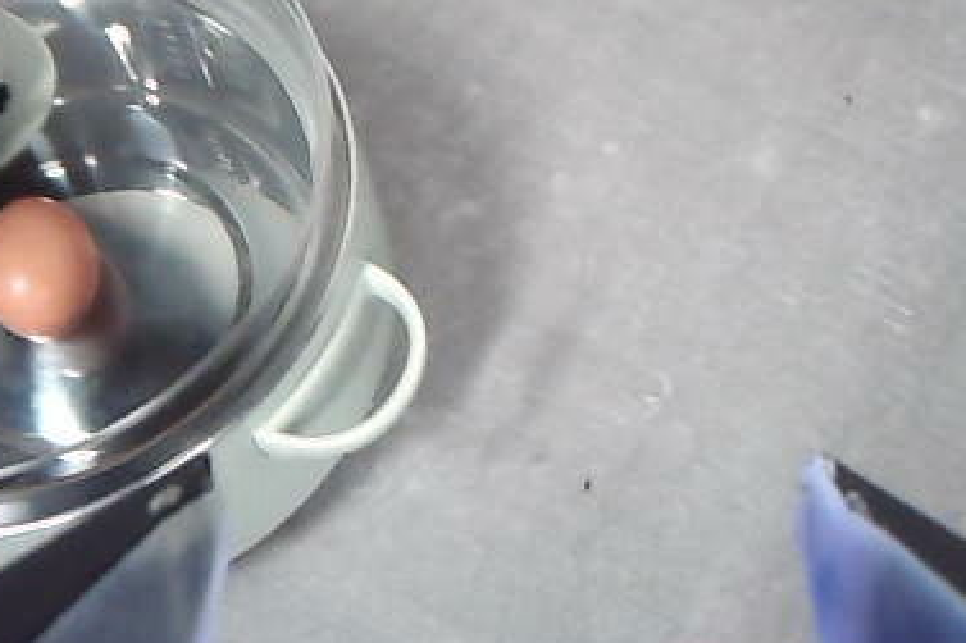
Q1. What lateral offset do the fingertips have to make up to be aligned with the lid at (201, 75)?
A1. left by 127mm

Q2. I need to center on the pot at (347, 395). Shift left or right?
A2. left

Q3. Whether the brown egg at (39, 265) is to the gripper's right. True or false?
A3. false

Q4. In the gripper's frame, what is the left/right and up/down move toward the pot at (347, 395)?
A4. left by 58mm and down by 117mm

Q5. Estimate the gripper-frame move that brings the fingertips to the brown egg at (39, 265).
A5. left by 175mm, down by 84mm and forward by 283mm

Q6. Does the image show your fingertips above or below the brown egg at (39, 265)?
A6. below

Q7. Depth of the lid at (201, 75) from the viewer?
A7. approx. 471mm

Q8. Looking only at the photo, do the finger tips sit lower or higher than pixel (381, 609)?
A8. higher

